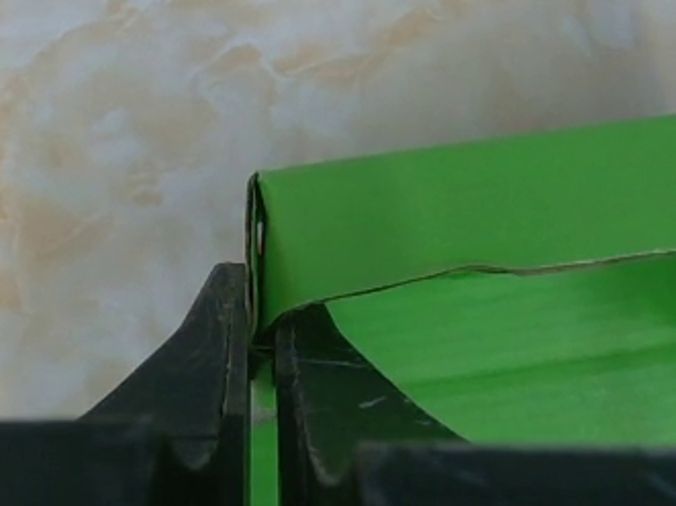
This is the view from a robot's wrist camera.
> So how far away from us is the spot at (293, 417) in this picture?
Around 8.3 centimeters.
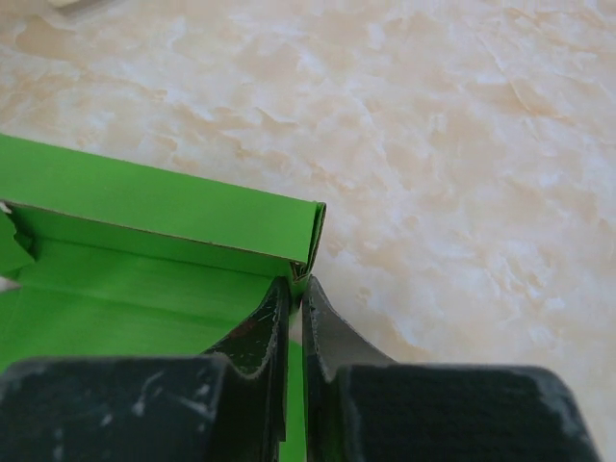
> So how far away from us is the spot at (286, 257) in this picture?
Around 11.0 centimeters.
